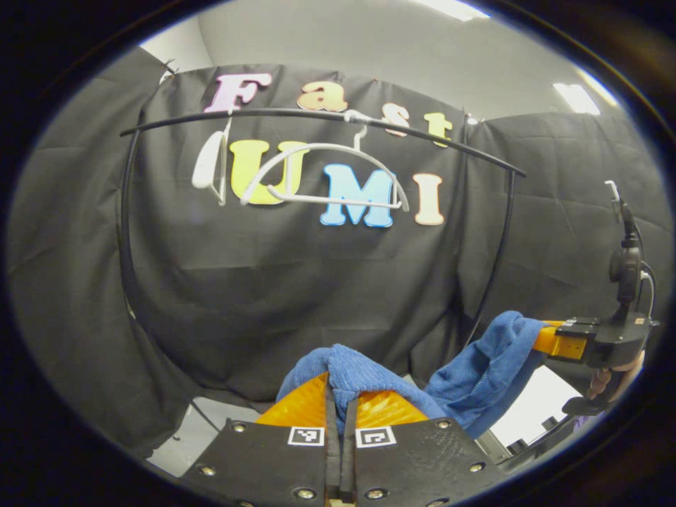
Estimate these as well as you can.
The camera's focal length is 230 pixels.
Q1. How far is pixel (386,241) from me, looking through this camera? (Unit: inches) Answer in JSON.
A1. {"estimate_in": 39.8}

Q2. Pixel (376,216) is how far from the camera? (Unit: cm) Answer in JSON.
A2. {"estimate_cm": 98.9}

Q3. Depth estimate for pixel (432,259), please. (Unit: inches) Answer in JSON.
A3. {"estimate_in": 42.6}

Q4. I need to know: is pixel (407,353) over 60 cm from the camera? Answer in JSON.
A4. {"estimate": true}

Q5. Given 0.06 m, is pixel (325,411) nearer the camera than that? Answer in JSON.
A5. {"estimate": false}

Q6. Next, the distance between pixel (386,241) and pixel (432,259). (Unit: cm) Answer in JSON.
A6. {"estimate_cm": 28.8}

